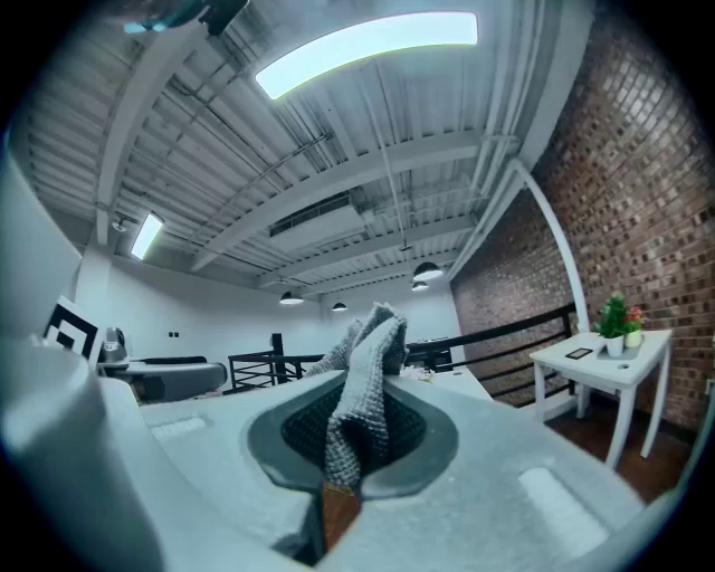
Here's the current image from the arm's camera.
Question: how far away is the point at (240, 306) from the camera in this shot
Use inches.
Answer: 151.8 in.

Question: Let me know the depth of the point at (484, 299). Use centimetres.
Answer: 338.0 cm.

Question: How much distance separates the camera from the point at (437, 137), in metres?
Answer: 1.362 m.

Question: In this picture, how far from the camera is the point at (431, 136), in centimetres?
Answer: 138.7 cm.

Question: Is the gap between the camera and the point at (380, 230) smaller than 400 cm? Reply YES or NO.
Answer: YES.

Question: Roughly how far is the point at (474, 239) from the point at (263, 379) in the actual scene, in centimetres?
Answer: 589.5 cm.

